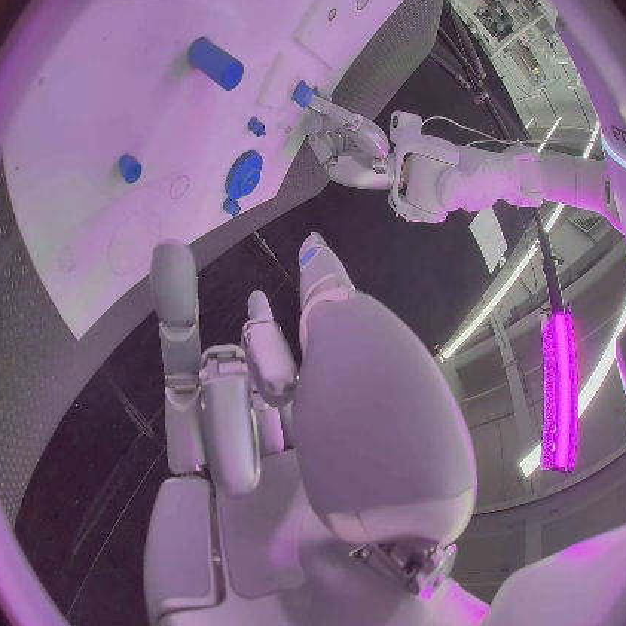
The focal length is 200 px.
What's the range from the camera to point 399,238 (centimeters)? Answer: 93.0
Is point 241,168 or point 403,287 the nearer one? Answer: point 241,168
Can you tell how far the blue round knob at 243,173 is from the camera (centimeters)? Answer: 22.8
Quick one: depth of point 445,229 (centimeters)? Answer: 90.7
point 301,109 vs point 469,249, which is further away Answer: point 469,249
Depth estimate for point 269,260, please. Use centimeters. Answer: 100.6
